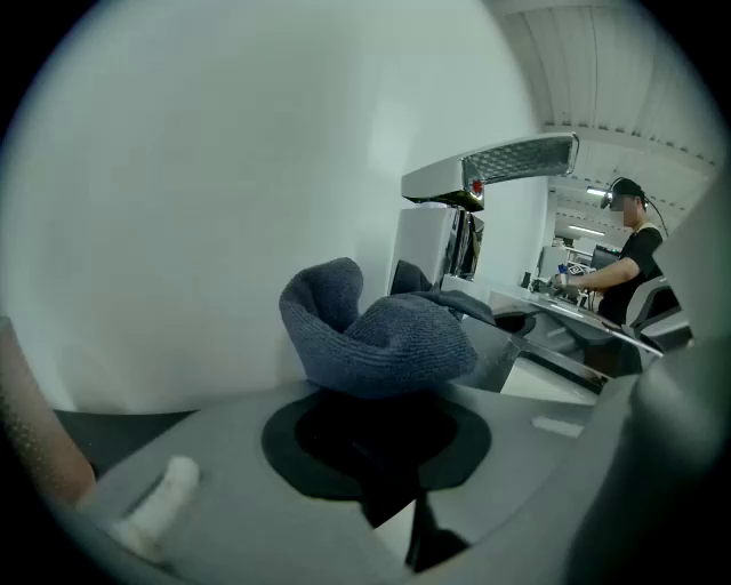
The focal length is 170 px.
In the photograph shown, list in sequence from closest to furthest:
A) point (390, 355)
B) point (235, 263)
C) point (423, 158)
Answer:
point (390, 355) → point (235, 263) → point (423, 158)

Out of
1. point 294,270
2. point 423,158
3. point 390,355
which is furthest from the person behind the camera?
point 423,158

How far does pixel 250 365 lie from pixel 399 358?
11.4cm

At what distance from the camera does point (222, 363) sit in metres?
0.097

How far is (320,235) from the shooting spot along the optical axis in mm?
119

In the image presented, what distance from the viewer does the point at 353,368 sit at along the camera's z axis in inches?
2.82

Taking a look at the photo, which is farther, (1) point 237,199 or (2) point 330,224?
(2) point 330,224

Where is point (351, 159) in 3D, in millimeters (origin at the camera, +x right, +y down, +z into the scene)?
(-12, -101, 114)

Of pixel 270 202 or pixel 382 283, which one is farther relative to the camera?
pixel 382 283

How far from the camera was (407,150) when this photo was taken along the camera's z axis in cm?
14.0

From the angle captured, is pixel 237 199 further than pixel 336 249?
No

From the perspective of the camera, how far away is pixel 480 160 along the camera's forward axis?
0.067 meters

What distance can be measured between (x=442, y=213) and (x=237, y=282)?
0.129m

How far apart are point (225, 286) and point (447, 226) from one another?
136mm

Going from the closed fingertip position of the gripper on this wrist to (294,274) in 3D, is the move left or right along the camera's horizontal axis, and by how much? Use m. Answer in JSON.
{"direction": "left", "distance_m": 0.059}

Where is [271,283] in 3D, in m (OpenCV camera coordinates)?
(-0.065, -0.004, 0.108)

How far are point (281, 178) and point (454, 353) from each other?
0.138 m

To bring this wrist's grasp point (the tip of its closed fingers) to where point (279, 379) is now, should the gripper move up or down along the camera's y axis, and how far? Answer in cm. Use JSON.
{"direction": "down", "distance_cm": 2.2}

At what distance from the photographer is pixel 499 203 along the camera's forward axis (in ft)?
0.942

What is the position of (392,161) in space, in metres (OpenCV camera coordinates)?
(0.023, -0.117, 0.136)

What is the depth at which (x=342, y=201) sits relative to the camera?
121 mm

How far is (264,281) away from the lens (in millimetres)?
105

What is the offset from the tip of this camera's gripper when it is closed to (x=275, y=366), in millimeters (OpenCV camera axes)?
(-81, 8, 13)

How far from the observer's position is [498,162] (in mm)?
63

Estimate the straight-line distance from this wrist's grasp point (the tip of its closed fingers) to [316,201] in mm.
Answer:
123

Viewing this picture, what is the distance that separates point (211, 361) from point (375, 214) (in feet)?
0.562

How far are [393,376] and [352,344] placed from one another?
0.075 ft
